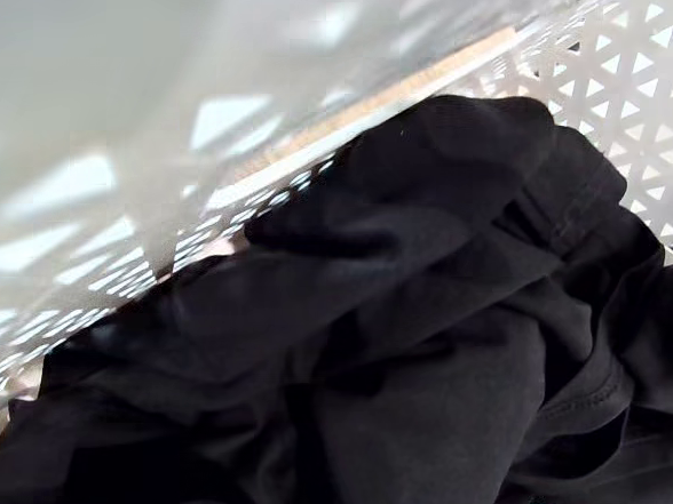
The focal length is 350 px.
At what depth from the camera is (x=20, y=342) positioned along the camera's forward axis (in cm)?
7.5

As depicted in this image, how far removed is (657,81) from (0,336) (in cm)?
23.8

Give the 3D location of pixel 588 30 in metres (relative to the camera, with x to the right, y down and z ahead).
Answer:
(0.099, -0.087, 0.141)

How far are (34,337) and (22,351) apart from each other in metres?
0.017

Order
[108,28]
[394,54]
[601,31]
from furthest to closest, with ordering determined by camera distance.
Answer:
1. [601,31]
2. [394,54]
3. [108,28]

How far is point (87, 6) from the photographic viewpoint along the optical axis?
0.018 meters

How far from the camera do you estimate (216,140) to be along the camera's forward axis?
3.2cm

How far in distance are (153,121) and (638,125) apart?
20.5 centimetres

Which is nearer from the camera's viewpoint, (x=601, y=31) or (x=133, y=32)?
(x=133, y=32)

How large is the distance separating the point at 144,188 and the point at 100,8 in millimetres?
17

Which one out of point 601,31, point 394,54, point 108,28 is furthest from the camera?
point 601,31

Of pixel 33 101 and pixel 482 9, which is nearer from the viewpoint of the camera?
pixel 33 101

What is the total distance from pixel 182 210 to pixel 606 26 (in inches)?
6.98

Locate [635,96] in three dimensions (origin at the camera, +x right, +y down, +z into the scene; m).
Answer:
(0.133, -0.069, 0.158)

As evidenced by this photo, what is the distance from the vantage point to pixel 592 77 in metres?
0.148

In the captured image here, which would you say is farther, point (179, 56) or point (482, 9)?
point (482, 9)

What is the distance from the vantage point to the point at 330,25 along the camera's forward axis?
2.7 centimetres

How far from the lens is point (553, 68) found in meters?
0.146

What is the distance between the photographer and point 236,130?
0.032 m

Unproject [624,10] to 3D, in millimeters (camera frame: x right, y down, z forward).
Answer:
(114, -95, 141)

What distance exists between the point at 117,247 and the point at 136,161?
0.022m

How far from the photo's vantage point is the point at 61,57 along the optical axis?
1.9cm

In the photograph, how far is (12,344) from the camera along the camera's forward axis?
7.1 centimetres
